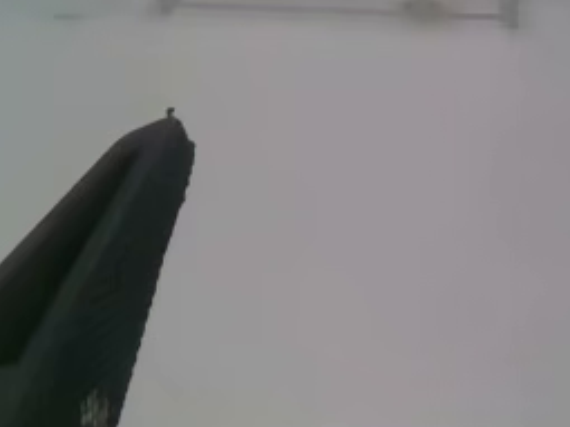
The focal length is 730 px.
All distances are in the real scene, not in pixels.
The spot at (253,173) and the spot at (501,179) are 12.2 centimeters apart.
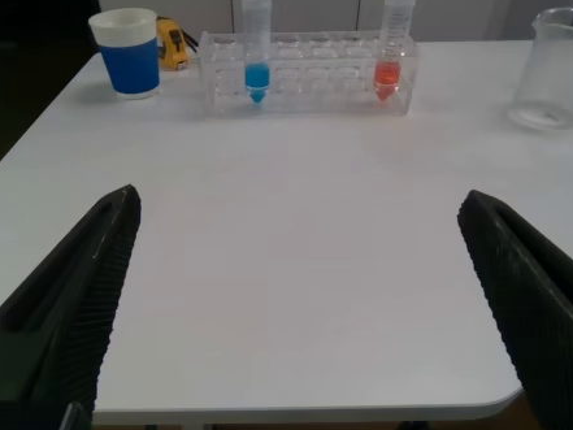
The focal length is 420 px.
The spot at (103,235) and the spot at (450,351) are 22.9 centimeters apart.
